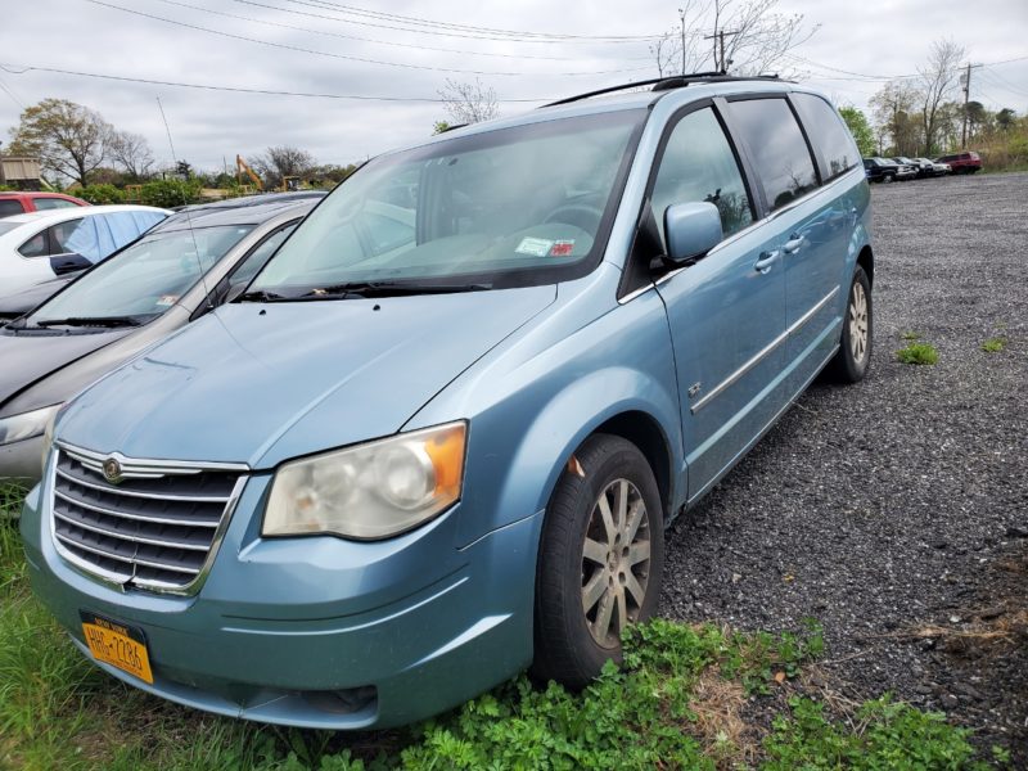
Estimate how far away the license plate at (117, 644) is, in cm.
194.8
